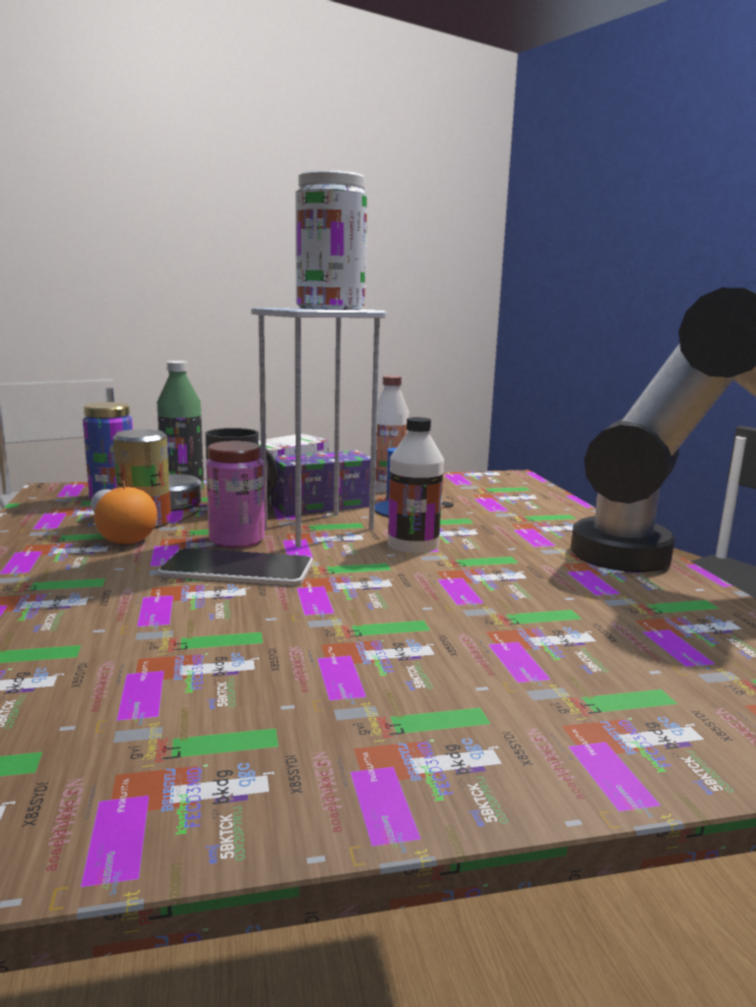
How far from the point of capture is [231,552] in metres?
0.845

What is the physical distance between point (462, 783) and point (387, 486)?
670 millimetres

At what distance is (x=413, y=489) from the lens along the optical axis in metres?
0.862

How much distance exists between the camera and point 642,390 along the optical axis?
3651 millimetres

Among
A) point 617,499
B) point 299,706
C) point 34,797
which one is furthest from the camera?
point 617,499

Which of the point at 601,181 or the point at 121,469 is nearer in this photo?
the point at 121,469

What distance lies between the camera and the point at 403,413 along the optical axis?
3.694 feet

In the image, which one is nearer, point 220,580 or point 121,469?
point 220,580

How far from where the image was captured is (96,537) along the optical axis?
90.6 cm

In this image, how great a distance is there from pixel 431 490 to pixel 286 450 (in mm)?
293

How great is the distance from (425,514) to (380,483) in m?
0.290

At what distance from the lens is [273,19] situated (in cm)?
327.0

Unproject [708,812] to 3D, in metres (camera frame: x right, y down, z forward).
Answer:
(0.205, 0.192, 0.447)

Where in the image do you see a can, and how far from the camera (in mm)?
(145, 467), 915 mm

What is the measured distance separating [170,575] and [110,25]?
307.1 centimetres

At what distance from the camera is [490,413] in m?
4.602

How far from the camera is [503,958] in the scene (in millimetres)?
1340

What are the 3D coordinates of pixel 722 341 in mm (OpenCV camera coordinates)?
(355, -167, 743)
